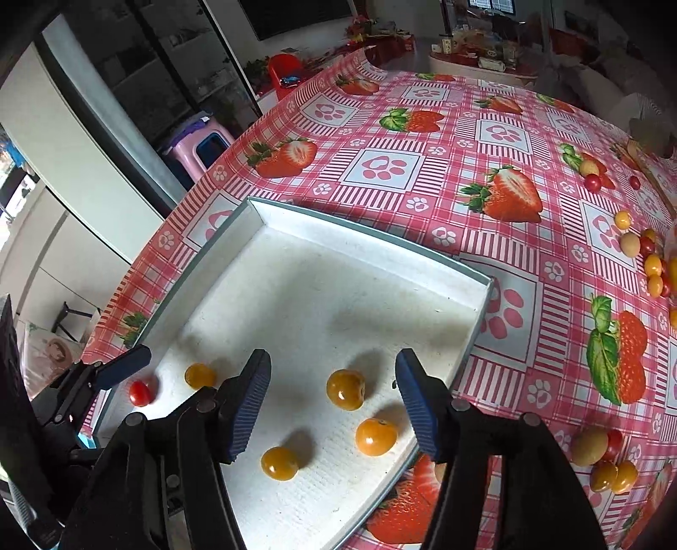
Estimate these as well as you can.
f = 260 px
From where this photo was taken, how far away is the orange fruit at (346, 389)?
around 13.5 centimetres
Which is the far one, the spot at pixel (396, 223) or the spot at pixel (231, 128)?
the spot at pixel (231, 128)
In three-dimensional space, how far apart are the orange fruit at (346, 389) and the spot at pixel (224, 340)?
around 10.8 centimetres
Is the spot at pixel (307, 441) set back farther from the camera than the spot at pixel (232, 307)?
no
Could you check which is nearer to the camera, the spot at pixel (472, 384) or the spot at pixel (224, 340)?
the spot at pixel (472, 384)
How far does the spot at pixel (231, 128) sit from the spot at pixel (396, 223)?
around 185.3 centimetres
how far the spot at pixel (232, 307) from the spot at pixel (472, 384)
around 18.5 centimetres
